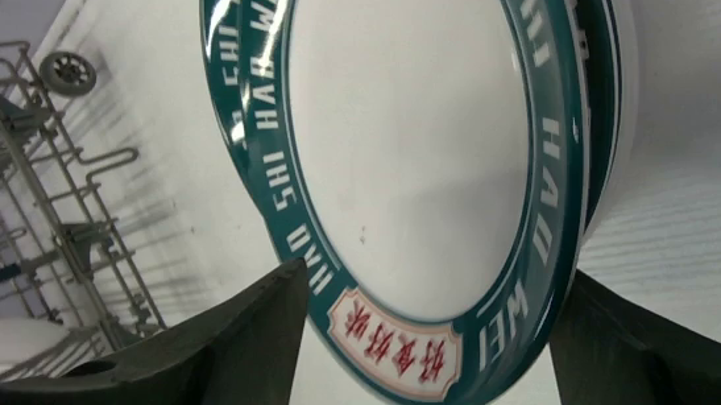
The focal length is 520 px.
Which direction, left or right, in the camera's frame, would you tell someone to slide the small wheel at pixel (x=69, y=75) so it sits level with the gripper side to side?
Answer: right
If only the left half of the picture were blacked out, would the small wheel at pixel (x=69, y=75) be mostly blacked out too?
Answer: yes
